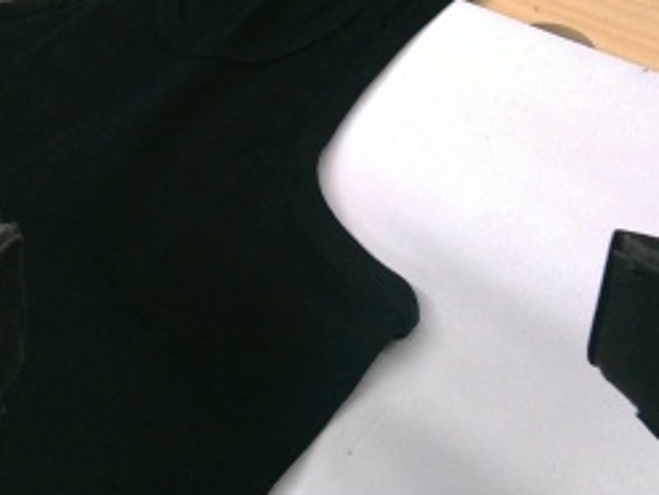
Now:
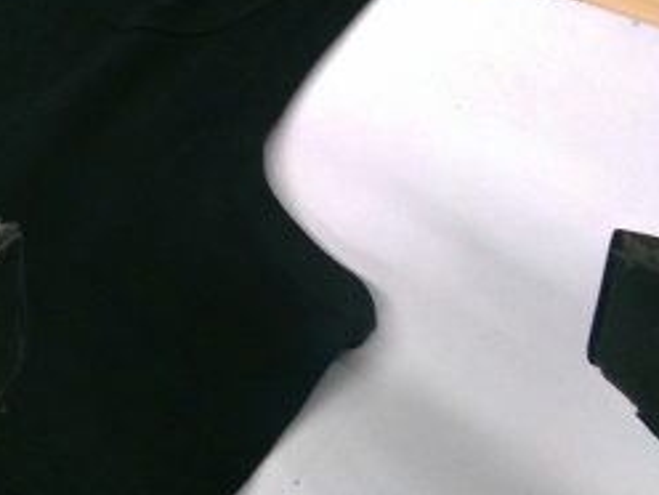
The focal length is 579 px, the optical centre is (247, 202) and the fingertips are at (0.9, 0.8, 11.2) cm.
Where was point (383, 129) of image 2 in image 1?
[423, 153]
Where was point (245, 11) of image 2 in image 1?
[298, 46]
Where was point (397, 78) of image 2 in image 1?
[434, 109]
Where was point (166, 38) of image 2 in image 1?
[226, 66]
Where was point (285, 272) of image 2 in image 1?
[338, 273]
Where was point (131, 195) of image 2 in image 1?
[199, 203]
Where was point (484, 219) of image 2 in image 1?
[512, 235]
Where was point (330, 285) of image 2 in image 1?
[379, 284]
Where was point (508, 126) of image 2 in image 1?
[532, 155]
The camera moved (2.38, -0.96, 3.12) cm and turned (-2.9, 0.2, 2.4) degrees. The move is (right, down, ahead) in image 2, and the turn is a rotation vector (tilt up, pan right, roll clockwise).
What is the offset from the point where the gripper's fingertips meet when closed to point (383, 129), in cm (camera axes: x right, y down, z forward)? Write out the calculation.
Match in image 1: (423, 153)
Lens distortion: small
Without the rotation = (423, 153) rotated by (2.9, -0.2, -2.4) degrees = (419, 116)
Disparity in x = 419 − 383 = 36 px
Pixels from centre = 419 − 247 = 172 px
Depth = (focal length × move right − pixels from centre × move ahead) / disparity = (579 × 2.38 − 172 × 3.12) / 36 = (1378.02 − 536.64) / 36 = 841.38 / 36 = 23.4 cm
Right of the camera = (x − centre x) × depth / focal length = (383 − 247) × 23.4 / 579 = 5.5 cm
Down from the camera = (y − centre y) × depth / focal length = (129 − 202) × 23.4 / 579 = -3.0 cm
Offset = (right, down, depth) − fingertips = (5.5, -3.0, 23.4) − (0.9, 0.8, 11.2) = (4.6, -3.8, 12.2) cm
Is that point where the fingertips would close? no
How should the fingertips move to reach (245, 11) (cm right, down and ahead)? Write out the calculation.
Match in image 1: (298, 46)
Lens distortion: small
Without the rotation = (298, 46) rotated by (2.9, -0.2, -2.4) degrees = (289, 12)
Disparity in x = 289 − 245 = 44 px
Pixels from centre = 289 − 247 = 42 px
Depth = (focal length × move right − pixels from centre × move ahead) / disparity = (579 × 2.38 − 42 × 3.12) / 44 = (1378.02 − 131.04) / 44 = 1246.98 / 44 = 28.3 cm
Right of the camera = (x − centre x) × depth / focal length = (245 − 247) × 28.3 / 579 = -0.1 cm
Down from the camera = (y − centre y) × depth / focal length = (11 − 202) × 28.3 / 579 = -9.3 cm
Offset = (right, down, depth) − fingertips = (-0.1, -9.3, 28.3) − (0.9, 0.8, 11.2) = (-1.0, -10.1, 17.1) cm
Is that point where the fingertips would close? no
